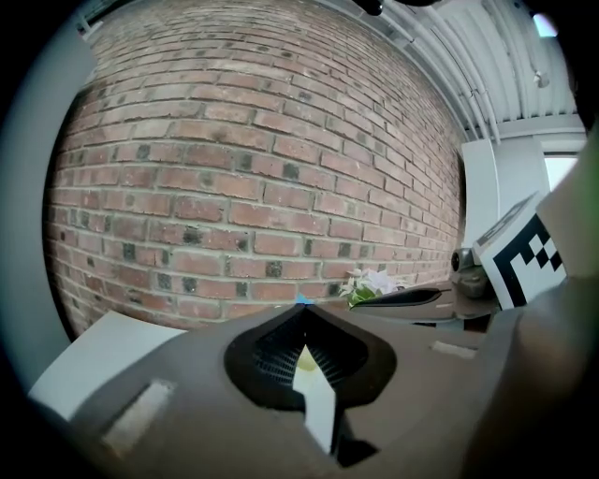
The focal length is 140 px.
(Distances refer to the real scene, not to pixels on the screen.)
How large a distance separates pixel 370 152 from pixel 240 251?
0.451m

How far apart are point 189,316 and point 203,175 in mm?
322

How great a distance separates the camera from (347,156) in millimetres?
344

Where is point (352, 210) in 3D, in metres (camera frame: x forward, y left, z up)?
(0.368, -0.138, 0.071)

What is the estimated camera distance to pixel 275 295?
323mm

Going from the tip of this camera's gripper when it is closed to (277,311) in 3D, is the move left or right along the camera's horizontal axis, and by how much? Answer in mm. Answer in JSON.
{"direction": "left", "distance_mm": 25}

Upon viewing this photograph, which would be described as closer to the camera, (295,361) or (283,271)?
(295,361)

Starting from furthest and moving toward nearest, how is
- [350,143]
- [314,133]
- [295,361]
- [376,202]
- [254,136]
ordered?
[376,202]
[350,143]
[314,133]
[254,136]
[295,361]

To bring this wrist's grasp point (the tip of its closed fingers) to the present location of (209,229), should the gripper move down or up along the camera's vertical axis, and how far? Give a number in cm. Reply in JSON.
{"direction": "up", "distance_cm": 6.8}

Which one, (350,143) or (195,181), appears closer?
(195,181)

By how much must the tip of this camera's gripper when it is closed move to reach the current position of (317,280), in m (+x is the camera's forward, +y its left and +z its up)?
(0.247, -0.034, -0.059)

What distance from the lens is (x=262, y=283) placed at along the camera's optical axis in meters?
0.310

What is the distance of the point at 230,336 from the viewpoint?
0.055m

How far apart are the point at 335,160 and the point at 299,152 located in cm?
9.9

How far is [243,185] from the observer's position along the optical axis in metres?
0.271

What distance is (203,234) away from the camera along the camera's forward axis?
0.256 meters

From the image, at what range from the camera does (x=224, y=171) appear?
25.4 cm

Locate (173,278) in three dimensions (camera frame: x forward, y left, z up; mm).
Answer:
(240, 279, -90)

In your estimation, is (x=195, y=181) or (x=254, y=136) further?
(x=254, y=136)

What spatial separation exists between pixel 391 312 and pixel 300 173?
12.09 inches

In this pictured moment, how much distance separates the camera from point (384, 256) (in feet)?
1.430

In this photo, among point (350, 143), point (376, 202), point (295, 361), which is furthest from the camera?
point (376, 202)

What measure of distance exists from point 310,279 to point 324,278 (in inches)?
1.61

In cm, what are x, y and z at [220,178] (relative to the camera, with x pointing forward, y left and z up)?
(25.3, 16.5, 12.0)

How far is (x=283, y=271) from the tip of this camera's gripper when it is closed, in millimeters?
220

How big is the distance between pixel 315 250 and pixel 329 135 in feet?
0.994

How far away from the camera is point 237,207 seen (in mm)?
273
